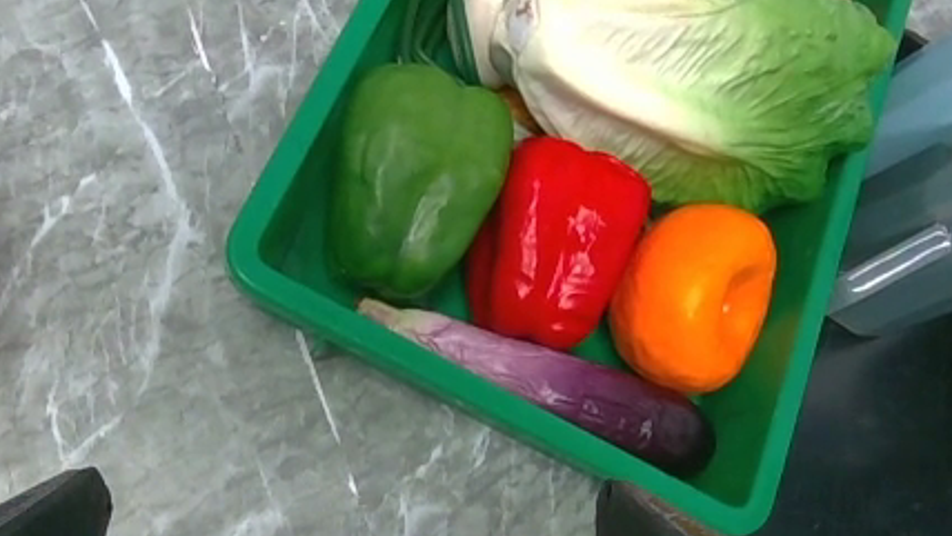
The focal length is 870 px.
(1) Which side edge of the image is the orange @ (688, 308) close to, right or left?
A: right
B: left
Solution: A
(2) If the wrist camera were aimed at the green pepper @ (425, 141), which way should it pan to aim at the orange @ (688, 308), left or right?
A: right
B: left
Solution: A
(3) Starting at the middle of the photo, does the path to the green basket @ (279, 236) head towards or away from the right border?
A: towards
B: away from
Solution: B
